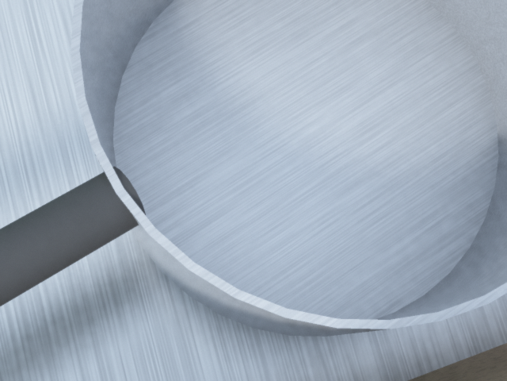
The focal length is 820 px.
A string stretched from the spot at (384,25) to the spot at (223,354) would measure 18.0 cm.
A string stretched from the spot at (383,220) to the spot at (306,236) would measure 3.8 cm.
A string stretched from the spot at (13,150) to the spot at (254,250) would measure 12.3 cm.
Measured from the camera, the spot at (254,250) is 38.2 cm away.
The estimated depth of the spot at (384,25) from the camera is 41.3 cm.
The camera's distance to the spot at (440,132) comes out to 40.3 cm.
The camera sees the spot at (383,220) at a depth of 39.1 cm.
